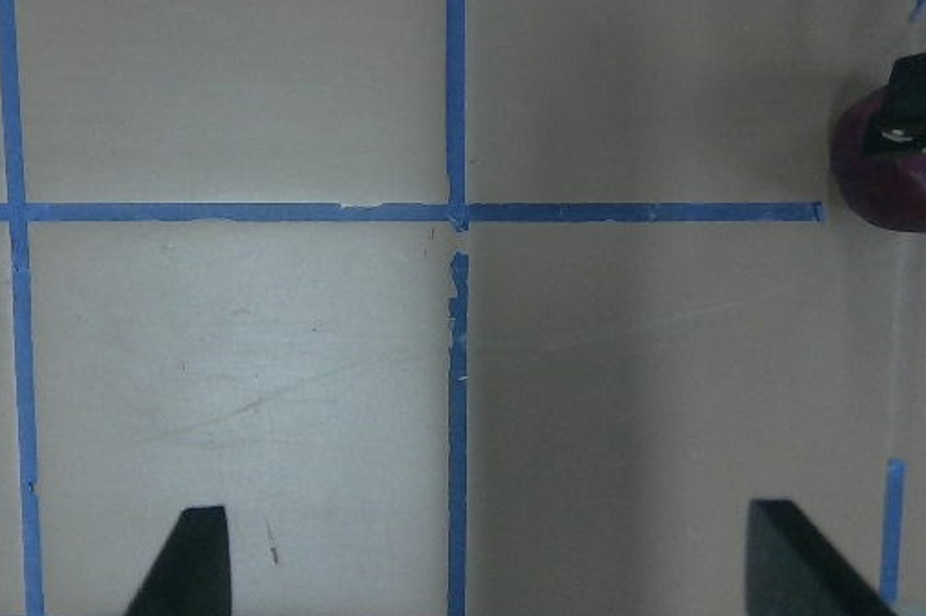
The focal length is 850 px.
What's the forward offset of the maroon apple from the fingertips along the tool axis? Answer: roughly 22.7 cm
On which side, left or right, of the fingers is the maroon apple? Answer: right
